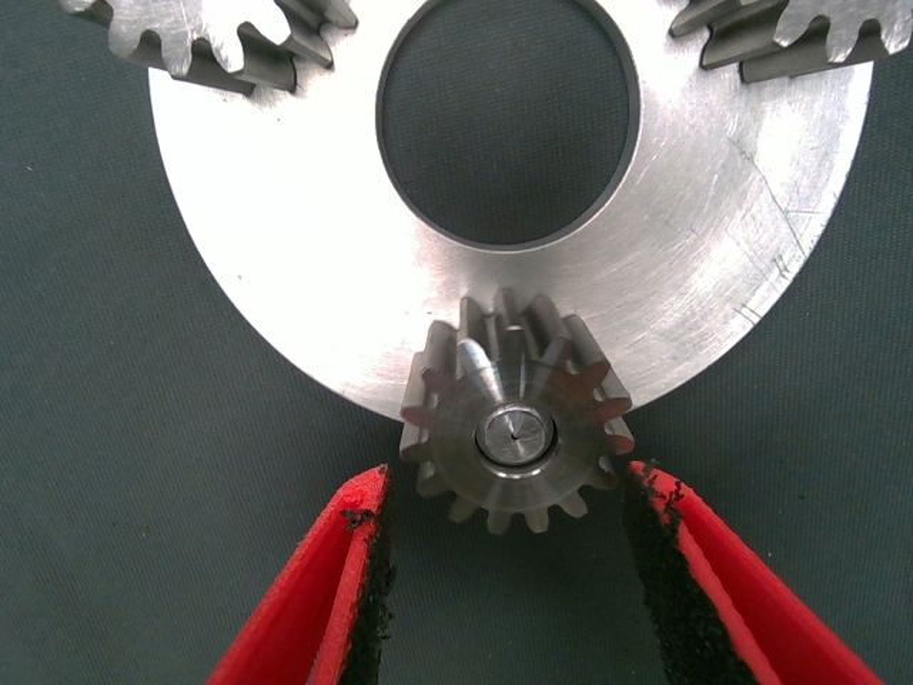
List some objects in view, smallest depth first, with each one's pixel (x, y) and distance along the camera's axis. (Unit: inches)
- silver metal gear: [238, 46], 3.0 in
- silver metal gear: [771, 39], 3.0 in
- silver metal gear: [509, 411], 3.6 in

